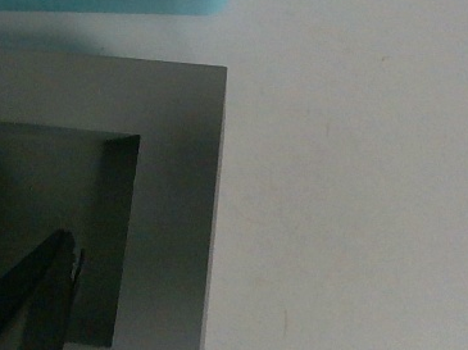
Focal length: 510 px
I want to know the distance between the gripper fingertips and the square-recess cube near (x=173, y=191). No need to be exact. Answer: approximately 0.03 m
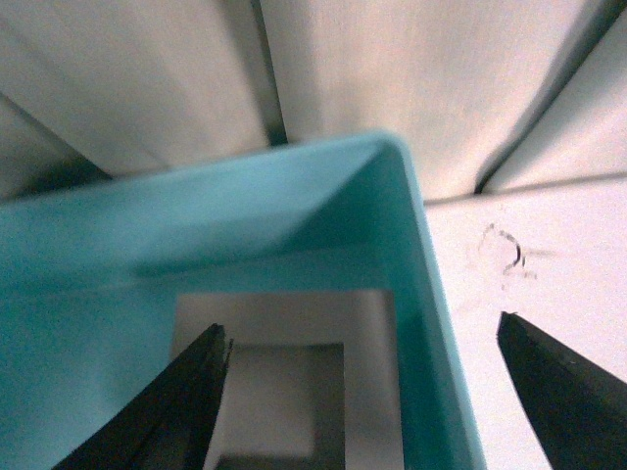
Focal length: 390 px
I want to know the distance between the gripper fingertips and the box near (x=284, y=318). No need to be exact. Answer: approximately 0.06 m
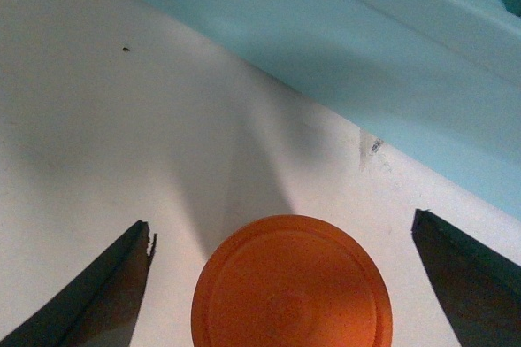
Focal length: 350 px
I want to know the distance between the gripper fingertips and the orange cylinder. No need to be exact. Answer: approximately 0.02 m
